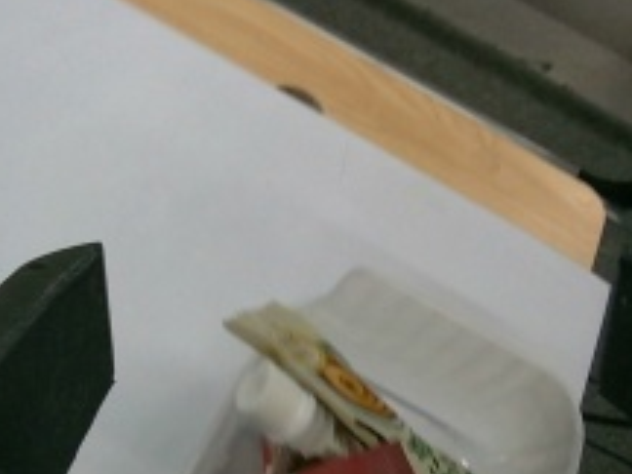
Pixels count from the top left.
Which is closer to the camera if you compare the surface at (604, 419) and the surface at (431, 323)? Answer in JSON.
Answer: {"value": "surface at (431, 323)"}
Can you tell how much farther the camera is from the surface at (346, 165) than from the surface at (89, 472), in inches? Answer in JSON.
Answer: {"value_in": 4.9}
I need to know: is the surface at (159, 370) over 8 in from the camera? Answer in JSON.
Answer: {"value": true}
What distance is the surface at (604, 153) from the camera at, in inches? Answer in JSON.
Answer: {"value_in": 55.0}
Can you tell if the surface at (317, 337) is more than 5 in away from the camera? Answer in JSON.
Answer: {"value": true}
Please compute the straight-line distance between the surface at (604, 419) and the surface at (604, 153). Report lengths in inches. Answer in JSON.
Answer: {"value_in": 23.1}
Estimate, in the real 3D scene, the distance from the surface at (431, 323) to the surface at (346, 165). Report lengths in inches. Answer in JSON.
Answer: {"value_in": 6.3}
